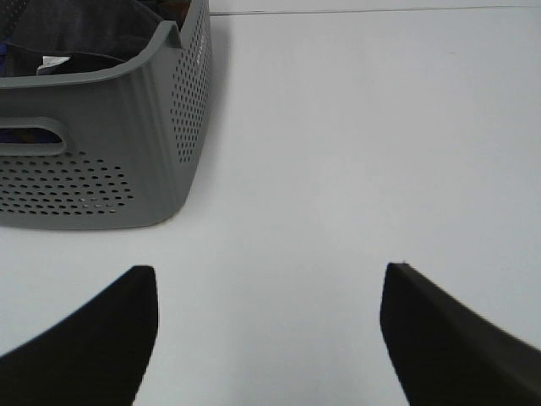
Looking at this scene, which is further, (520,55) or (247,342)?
(520,55)

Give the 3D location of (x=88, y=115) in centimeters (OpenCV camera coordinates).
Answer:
(-12.9, -4.9, 30.0)

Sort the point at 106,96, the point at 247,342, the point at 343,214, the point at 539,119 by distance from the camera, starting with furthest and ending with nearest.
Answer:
the point at 539,119, the point at 343,214, the point at 247,342, the point at 106,96

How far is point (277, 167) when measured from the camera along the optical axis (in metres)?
0.479

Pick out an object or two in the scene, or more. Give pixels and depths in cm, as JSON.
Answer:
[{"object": "dark navy towel", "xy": [75, 35], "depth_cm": 48.7}, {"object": "grey perforated basket", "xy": [109, 161], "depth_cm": 34.2}]

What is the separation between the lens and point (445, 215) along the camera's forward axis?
439 millimetres

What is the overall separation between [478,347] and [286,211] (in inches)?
14.33

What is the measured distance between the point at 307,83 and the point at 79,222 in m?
0.340

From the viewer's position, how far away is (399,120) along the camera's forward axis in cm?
53.1

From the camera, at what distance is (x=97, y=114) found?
0.300 meters

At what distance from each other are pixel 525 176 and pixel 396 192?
15.1cm

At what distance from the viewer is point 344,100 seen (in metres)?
0.555

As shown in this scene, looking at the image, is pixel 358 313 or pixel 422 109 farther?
pixel 422 109

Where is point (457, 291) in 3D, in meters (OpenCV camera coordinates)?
(0.173, 0.098, 0.385)

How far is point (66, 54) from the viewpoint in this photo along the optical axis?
0.414 meters

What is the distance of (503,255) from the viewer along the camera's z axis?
0.410 metres

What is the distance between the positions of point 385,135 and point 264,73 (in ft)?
0.638

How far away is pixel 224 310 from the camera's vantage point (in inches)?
14.64
